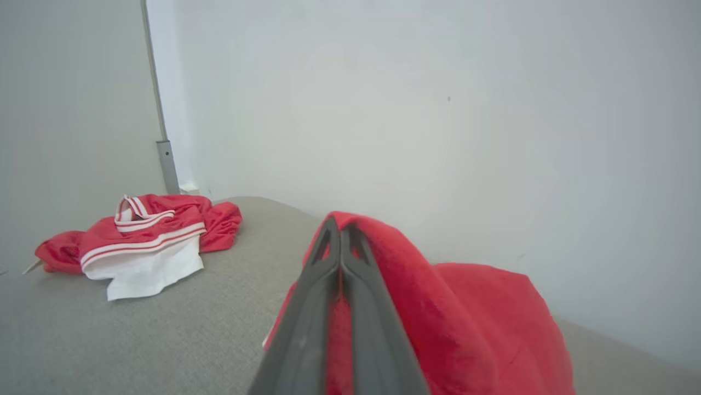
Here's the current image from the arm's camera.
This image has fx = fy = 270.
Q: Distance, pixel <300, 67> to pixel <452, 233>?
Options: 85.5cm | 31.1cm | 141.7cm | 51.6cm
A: 51.6cm
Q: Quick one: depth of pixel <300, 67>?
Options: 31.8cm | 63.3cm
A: 63.3cm
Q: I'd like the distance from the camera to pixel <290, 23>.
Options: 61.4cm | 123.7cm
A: 61.4cm
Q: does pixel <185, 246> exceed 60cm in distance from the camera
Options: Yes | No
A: No
